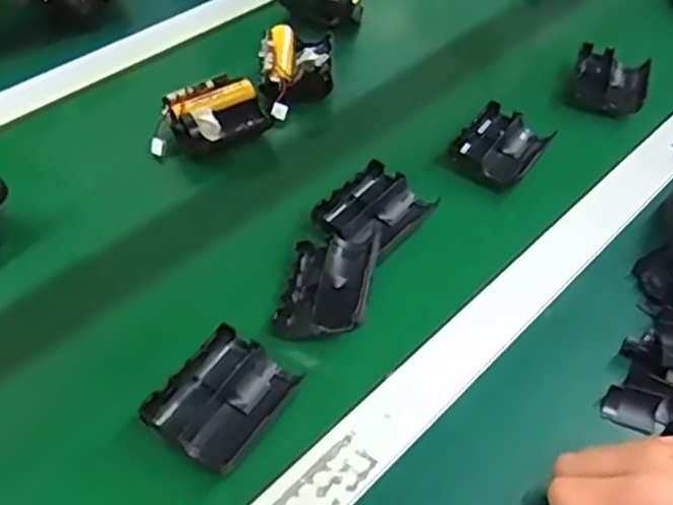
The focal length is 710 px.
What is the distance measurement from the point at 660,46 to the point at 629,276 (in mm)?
480

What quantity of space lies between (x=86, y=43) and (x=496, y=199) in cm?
45.3

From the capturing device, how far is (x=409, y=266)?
22.14 inches

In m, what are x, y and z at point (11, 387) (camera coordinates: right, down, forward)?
(-0.218, 0.091, 0.489)

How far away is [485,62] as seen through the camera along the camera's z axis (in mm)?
1017

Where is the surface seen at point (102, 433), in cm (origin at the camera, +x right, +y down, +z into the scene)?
(-16.1, 12.5, 49.9)

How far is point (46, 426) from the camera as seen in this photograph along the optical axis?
0.491 m

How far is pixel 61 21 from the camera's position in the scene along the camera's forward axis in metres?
0.724

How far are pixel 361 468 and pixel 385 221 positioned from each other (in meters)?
0.198

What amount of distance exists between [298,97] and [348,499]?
38.8 cm

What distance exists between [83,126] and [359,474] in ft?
1.827

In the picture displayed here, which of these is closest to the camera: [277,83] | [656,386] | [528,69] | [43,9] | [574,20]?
[656,386]

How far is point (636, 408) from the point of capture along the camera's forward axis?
439mm

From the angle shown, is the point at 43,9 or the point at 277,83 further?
the point at 43,9

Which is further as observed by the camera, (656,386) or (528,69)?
(528,69)

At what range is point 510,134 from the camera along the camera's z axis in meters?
0.607

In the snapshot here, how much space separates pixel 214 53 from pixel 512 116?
340 millimetres

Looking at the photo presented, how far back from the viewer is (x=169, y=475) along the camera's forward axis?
499 mm

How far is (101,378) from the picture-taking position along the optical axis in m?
0.505

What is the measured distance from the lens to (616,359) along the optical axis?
0.484 metres

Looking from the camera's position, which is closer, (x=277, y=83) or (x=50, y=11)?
(x=277, y=83)

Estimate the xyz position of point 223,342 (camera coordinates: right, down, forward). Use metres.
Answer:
(-0.072, 0.058, 0.461)

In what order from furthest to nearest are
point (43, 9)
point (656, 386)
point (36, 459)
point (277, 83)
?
point (43, 9), point (277, 83), point (36, 459), point (656, 386)
